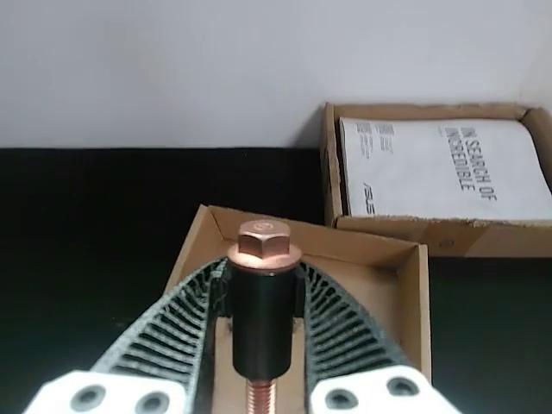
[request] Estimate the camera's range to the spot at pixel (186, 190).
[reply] 36.3 centimetres
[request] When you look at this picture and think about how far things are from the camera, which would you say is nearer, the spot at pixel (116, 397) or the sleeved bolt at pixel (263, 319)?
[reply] the spot at pixel (116, 397)
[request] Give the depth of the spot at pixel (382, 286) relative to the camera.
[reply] 29.2 centimetres
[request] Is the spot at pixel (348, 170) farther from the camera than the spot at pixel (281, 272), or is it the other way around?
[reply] the spot at pixel (348, 170)
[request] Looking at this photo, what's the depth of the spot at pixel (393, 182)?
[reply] 30.6 centimetres
